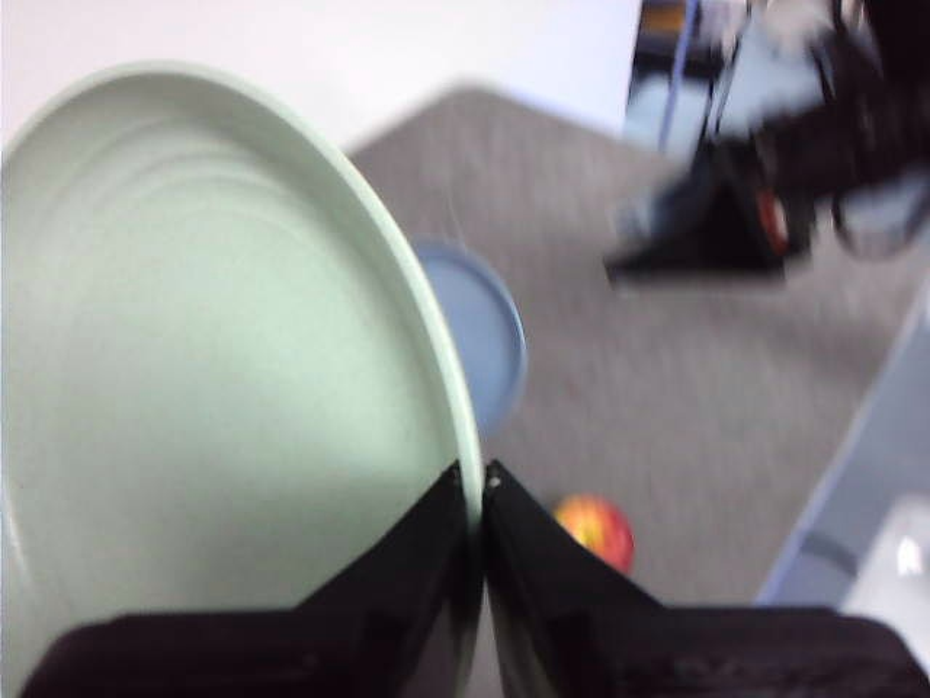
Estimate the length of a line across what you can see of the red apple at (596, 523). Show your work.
Actual size: about 7.3 cm
Endpoints: (564, 498), (634, 553)
Size in the image = sqrt((634 - 564)^2 + (553 - 498)^2) = 89 px
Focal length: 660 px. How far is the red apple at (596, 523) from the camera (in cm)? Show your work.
Distance from the camera = focal length * actual size / size in the image = 660 * 7.3 / 89 = 54.1 cm
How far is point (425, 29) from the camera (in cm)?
103.0
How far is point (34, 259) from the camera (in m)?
0.184
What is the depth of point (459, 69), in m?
1.139
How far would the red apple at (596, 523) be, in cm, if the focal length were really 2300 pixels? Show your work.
Distance from the camera = focal length * actual size / size in the image = 2300 * 7.3 / 89 = 188.7 cm
